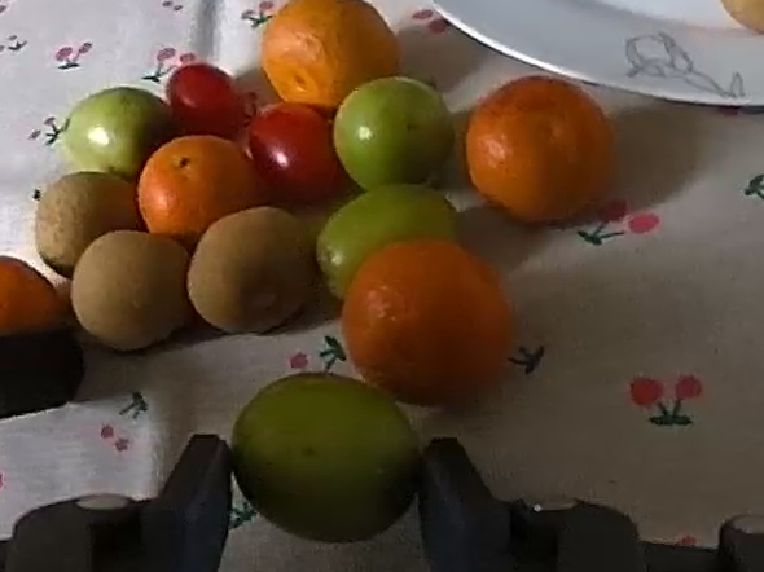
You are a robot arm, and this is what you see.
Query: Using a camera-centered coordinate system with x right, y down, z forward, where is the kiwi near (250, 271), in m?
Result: (-0.015, 0.008, 0.204)
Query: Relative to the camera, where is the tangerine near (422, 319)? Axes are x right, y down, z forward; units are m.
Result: (0.018, 0.015, 0.173)
